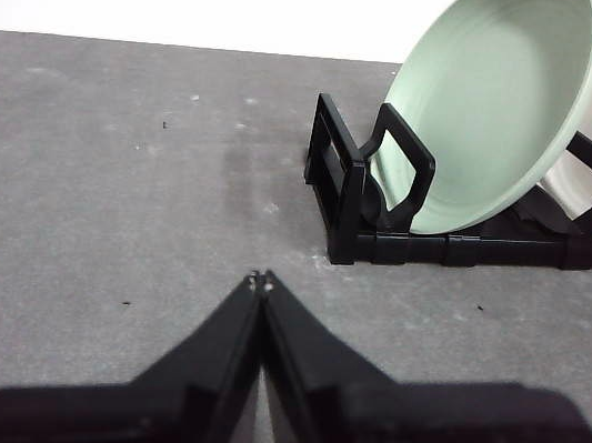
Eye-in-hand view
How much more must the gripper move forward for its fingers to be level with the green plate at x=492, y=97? ~243 mm
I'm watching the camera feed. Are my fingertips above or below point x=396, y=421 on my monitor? above
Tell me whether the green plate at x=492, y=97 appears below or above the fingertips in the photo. above
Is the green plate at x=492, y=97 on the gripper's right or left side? right
